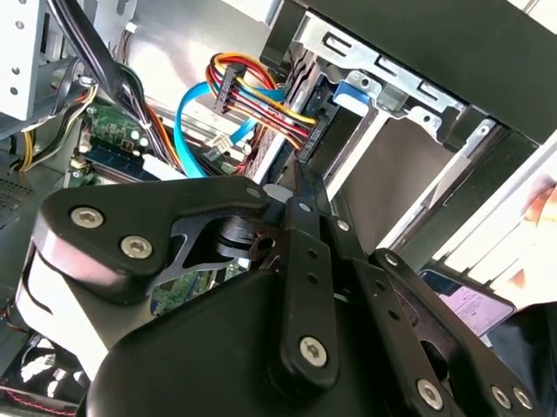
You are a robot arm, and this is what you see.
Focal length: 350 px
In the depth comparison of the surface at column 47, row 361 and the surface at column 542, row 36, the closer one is the surface at column 542, row 36.
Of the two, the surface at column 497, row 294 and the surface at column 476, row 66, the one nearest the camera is the surface at column 476, row 66.
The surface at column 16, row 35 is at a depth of 6 inches.
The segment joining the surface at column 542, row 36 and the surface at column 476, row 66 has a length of 1 inch.
